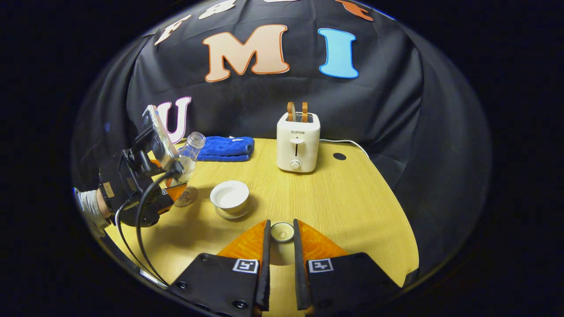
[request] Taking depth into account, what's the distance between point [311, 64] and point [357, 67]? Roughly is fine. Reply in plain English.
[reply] I'd say 200 mm.
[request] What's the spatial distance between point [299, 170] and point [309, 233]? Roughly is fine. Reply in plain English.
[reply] Close to 340 mm.
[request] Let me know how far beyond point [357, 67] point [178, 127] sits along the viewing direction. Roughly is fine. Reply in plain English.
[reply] By about 210 mm.
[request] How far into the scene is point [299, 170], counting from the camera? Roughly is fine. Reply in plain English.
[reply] 448 mm from the camera.
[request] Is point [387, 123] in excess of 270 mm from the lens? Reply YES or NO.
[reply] YES
